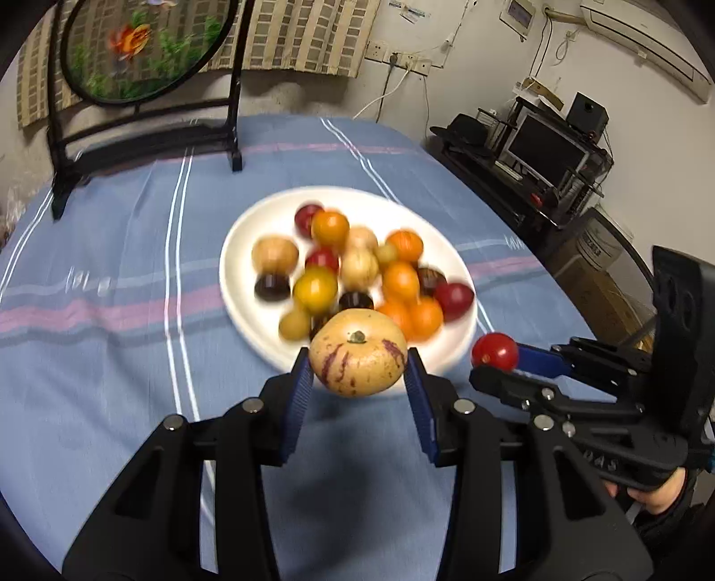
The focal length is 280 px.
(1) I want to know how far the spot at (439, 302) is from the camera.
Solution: approximately 24.5 cm
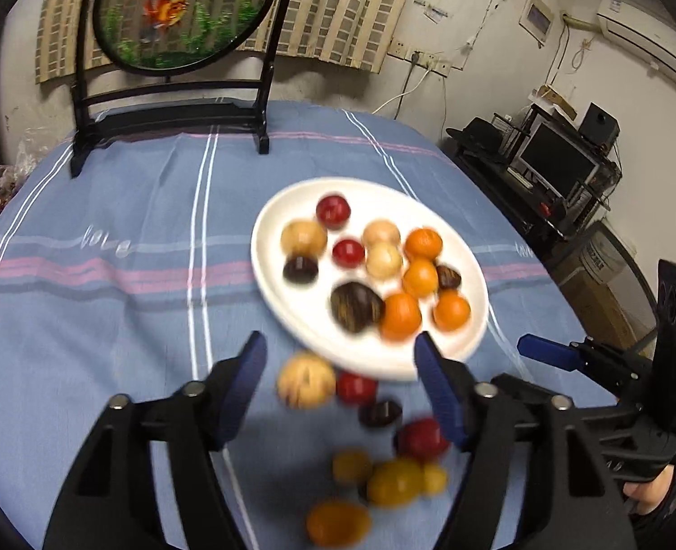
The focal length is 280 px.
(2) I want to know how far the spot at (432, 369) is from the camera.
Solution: approximately 9.6 cm
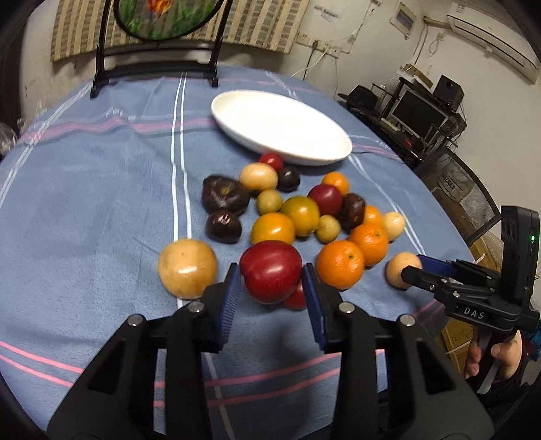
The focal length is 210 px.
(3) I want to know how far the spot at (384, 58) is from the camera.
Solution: approximately 107.0 cm
